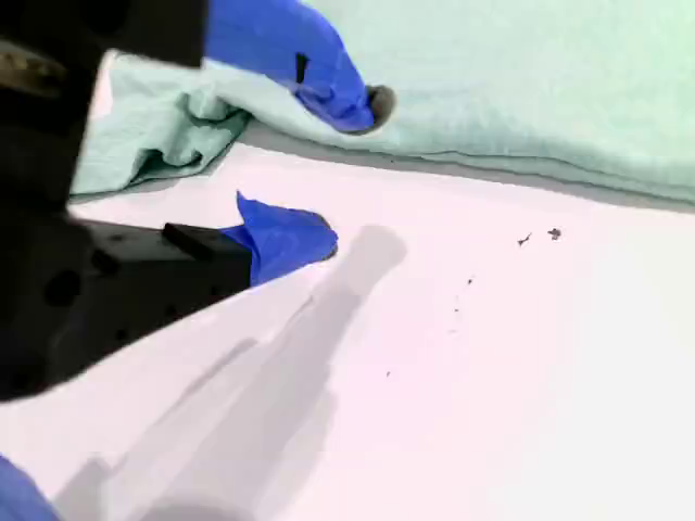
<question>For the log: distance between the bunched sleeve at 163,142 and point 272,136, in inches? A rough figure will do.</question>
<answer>Somewhere around 2 inches.</answer>
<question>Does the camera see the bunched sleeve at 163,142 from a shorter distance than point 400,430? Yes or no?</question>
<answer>No</answer>
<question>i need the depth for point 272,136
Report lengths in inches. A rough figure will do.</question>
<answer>About 9 inches from the camera.</answer>
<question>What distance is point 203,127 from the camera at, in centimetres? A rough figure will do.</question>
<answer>About 22 centimetres.</answer>
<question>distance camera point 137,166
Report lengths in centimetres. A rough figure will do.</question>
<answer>22 centimetres, roughly.</answer>
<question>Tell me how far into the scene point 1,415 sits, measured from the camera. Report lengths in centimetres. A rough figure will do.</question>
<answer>It's about 17 centimetres away.</answer>
